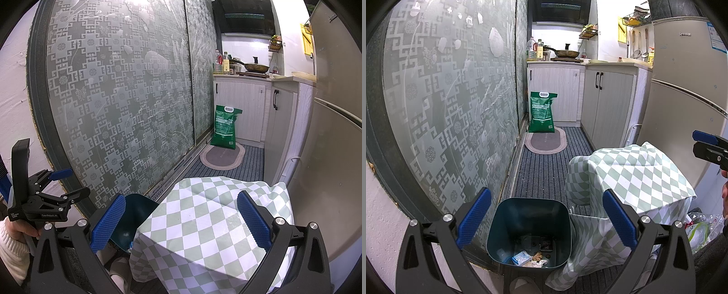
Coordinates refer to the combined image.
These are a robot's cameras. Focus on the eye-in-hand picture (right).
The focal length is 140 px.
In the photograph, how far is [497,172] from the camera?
0.573 metres

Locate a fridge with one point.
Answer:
(682, 90)

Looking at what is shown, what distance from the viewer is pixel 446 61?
191mm

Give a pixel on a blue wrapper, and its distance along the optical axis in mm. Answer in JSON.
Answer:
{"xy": [521, 257], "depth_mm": 436}

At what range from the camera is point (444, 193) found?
0.220m

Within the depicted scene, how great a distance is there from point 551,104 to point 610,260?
1377mm

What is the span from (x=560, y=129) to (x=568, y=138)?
205 mm

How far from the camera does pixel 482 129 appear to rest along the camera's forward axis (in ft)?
1.398

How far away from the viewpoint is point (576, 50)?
1449 millimetres

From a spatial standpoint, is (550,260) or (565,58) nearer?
(550,260)

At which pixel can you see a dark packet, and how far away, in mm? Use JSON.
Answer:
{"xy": [546, 244], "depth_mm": 509}

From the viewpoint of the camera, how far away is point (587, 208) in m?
0.687

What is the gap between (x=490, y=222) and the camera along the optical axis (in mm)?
447

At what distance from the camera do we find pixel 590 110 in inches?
46.14

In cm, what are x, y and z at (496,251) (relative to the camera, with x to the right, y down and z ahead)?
(-14.7, 30.1, 31.5)

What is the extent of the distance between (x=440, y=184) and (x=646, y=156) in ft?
1.675

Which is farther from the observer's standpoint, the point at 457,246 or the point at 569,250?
the point at 569,250

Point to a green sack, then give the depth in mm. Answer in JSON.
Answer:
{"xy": [542, 112], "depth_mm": 1353}

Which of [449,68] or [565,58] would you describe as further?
[565,58]

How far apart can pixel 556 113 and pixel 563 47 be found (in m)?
0.931

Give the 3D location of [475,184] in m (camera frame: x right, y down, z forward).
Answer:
(-0.210, 0.103, 0.370)

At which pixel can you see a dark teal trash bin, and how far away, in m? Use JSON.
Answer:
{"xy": [529, 229], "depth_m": 0.512}

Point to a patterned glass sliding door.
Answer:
[445,108]
